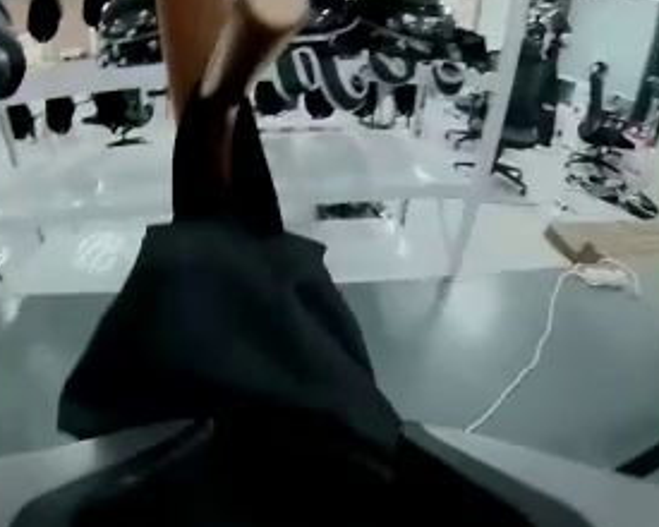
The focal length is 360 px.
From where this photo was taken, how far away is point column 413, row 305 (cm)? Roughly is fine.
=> approximately 129 centimetres
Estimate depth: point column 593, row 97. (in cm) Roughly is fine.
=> approximately 301 centimetres
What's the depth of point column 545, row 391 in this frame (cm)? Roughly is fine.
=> approximately 99 centimetres
